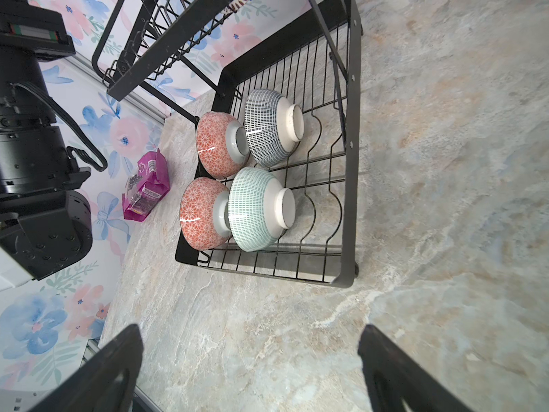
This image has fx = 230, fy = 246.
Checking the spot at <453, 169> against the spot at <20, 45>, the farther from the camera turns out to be the spot at <453, 169>.
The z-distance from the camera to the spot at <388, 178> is 0.31 metres.
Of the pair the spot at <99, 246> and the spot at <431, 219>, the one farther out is the spot at <99, 246>.
